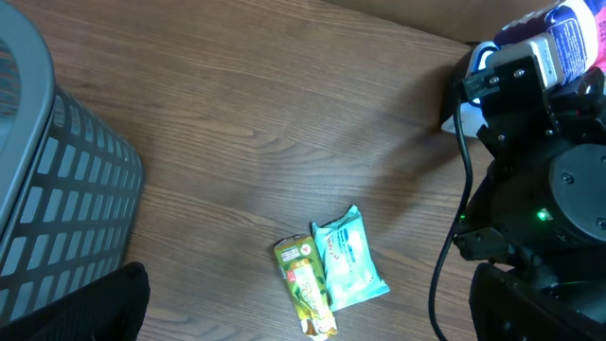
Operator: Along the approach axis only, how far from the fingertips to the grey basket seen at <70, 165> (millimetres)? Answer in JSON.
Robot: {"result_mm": 154}
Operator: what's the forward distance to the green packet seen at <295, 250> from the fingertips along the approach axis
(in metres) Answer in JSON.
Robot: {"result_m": 0.26}
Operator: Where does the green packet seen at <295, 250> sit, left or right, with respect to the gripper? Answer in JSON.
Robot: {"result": "left"}
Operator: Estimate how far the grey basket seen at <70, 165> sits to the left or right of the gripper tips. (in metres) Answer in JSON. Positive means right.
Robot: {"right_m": -0.19}
